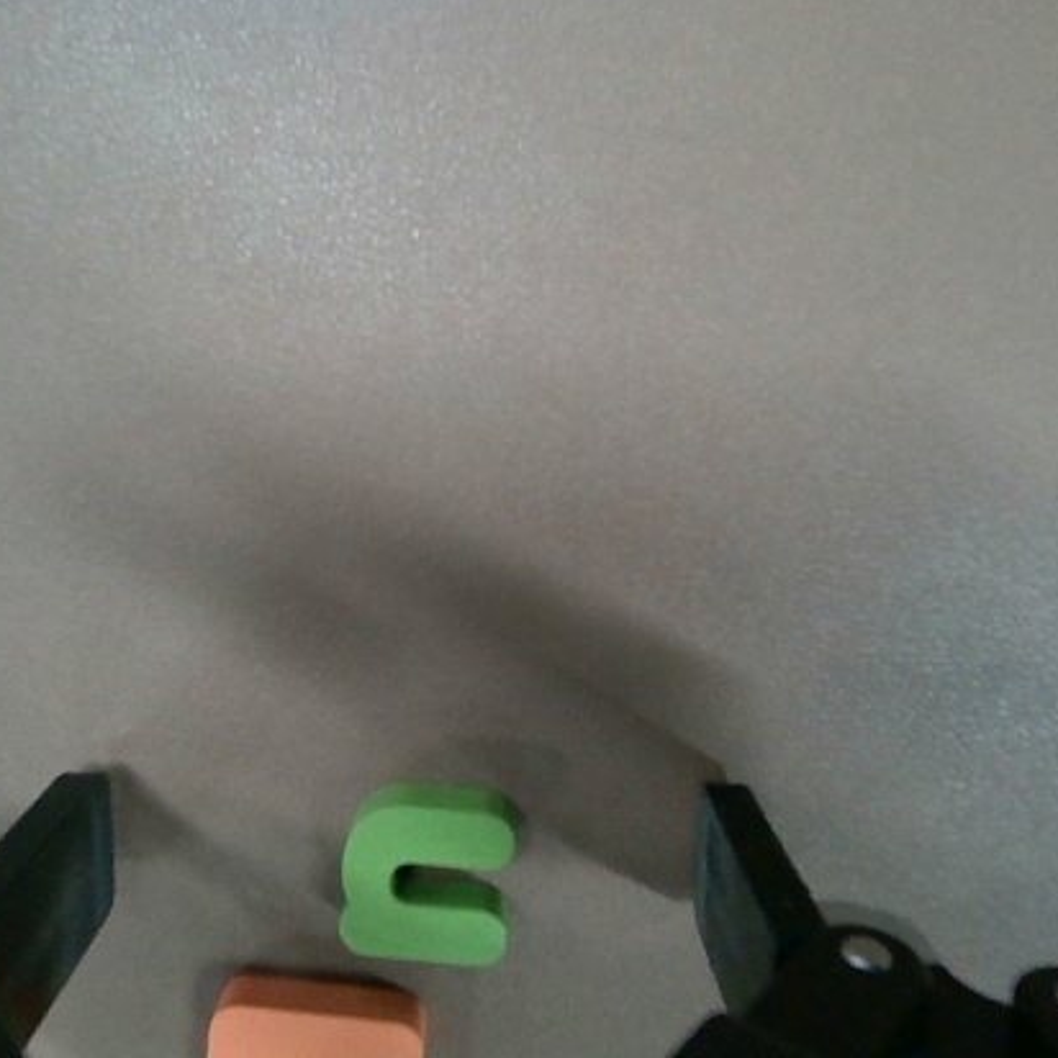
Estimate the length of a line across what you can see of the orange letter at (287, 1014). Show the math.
Actual span ≈ 3.1 cm
Edges: (214, 1014), (424, 1014)
Apparent span = 424 - 214 = 210 px
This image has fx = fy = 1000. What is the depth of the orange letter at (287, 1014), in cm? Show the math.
Depth = focal length × actual span / apparent span = 1000 × 3.1 / 210 = 14.8 cm
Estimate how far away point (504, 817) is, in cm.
14.2
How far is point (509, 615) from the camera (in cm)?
14.4
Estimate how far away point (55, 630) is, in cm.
14.5
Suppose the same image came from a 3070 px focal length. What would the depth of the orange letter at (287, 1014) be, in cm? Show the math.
Depth = focal length × actual span / apparent span = 3070 × 3.1 / 210 = 45.3 cm
